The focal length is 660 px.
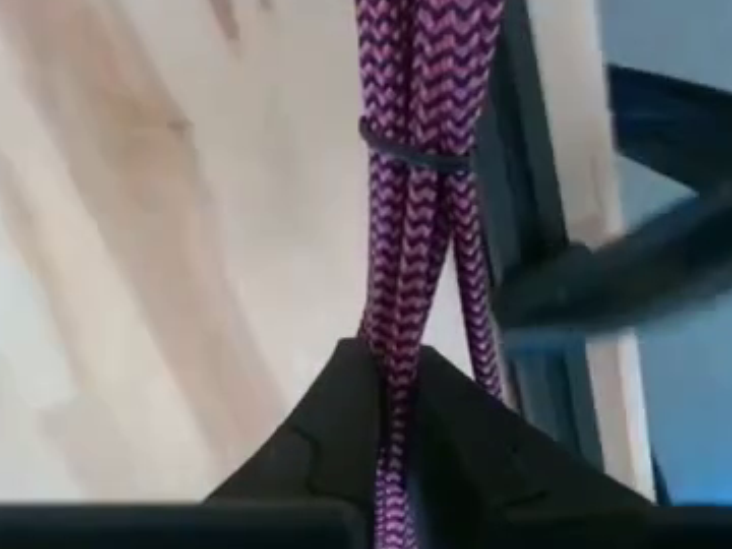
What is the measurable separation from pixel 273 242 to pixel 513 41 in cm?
8.3

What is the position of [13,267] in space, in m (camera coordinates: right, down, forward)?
(-0.097, -0.002, 0.176)

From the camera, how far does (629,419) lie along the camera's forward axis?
226mm

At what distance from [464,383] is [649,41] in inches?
47.03

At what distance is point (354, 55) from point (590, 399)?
0.127 metres

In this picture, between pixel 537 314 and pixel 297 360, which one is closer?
pixel 537 314

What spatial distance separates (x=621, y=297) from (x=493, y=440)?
0.363 ft

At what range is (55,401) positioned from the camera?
19.5cm

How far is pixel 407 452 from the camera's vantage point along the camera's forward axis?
93 millimetres

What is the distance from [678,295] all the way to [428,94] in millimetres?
116

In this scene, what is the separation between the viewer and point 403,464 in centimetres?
9.4

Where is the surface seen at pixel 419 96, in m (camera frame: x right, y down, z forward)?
(0.006, -0.021, 0.078)

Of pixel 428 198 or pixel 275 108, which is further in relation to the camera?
pixel 275 108

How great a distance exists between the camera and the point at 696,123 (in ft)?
0.710

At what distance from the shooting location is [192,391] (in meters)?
0.203

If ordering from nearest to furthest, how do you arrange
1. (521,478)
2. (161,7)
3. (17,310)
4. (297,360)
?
(521,478)
(161,7)
(17,310)
(297,360)

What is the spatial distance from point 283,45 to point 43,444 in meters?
0.140

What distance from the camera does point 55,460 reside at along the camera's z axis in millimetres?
203

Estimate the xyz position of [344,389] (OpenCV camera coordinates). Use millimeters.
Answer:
(-3, 15, 86)

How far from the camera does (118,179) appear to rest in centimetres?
17.2

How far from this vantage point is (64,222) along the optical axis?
0.174 m

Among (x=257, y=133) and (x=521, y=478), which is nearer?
(x=521, y=478)

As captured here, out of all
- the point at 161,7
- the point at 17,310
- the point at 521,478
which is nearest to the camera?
the point at 521,478
